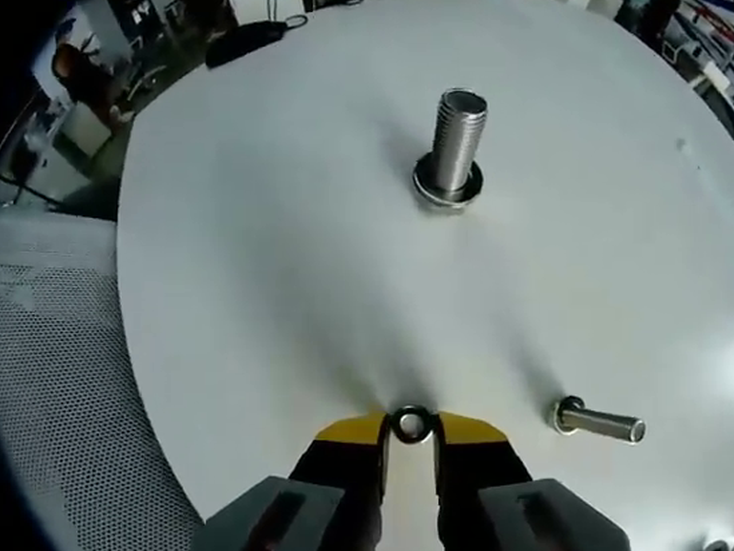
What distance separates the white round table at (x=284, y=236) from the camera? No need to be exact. approximately 152 millimetres
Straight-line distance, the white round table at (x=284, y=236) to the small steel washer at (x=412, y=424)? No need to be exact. approximately 117 millimetres
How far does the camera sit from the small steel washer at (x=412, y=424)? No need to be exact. approximately 114 millimetres
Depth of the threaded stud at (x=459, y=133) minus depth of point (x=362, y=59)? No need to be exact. approximately -109 millimetres
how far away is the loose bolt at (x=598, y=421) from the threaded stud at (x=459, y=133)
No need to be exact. approximately 126 millimetres
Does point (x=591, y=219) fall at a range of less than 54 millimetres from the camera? no
